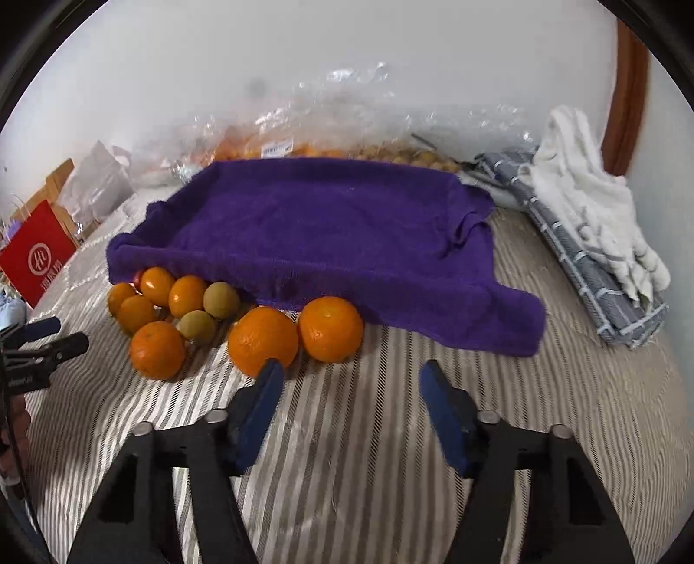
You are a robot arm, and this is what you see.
[request] Compute the depth of the purple towel located at (325, 225) in camera coordinates. In inches, please. Round it.
[reply] Approximately 10 inches
[request] Give a pixel on a striped bed, and its distance along the optical axis in inches.
[reply] (368, 455), 5 inches
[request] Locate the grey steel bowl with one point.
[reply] This image doesn't seem to have a grey steel bowl in it.
